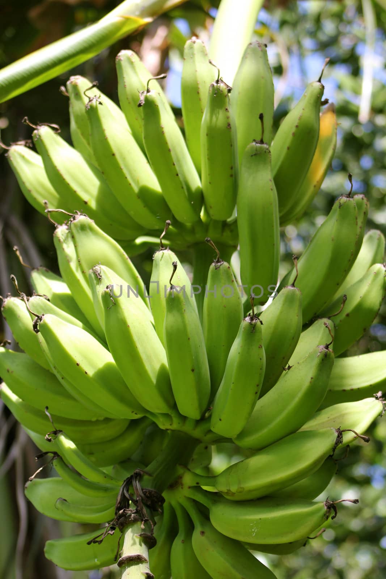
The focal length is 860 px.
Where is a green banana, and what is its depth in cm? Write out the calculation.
Location: (258, 221)
Endpoints: (260, 117), (261, 303)
Apparent span = √((261 − 260)² + (303 − 117)²) = 186 px
Actual span ≈ 15.7 cm
Depth = focal length × actual span ÷ apparent span = 860 × 15.7 ÷ 186 = 72.6 cm
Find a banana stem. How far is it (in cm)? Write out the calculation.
Location: (169, 461)
Endpoints: (148, 487), (189, 435)
Apparent span = √((189 − 148)² + (487 − 435)²) = 66 px
Actual span ≈ 5.4 cm
Depth = focal length × actual span ÷ apparent span = 860 × 5.4 ÷ 66 = 70.4 cm
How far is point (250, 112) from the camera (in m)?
0.782
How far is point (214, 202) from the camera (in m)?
0.761
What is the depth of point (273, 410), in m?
0.672
